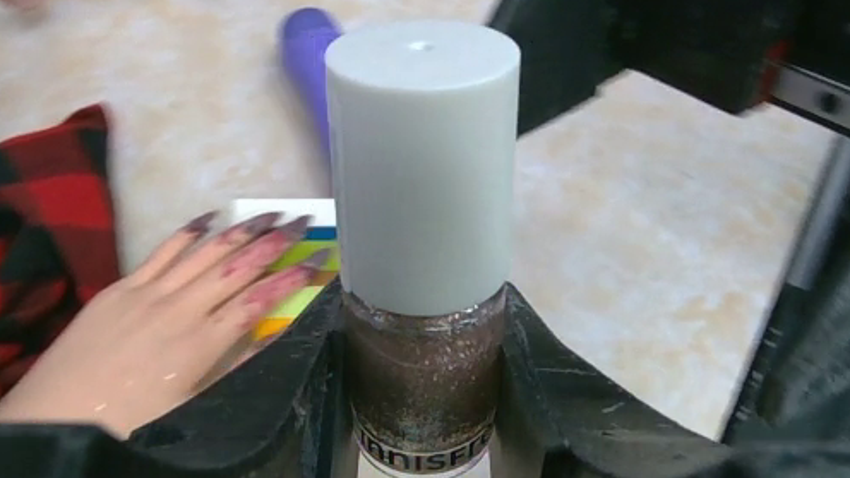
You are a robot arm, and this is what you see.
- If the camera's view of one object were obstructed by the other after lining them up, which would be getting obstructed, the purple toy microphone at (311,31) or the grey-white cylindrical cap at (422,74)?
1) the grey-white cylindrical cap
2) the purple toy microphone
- 2
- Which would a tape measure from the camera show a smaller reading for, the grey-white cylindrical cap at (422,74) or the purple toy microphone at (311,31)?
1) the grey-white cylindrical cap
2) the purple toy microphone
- 1
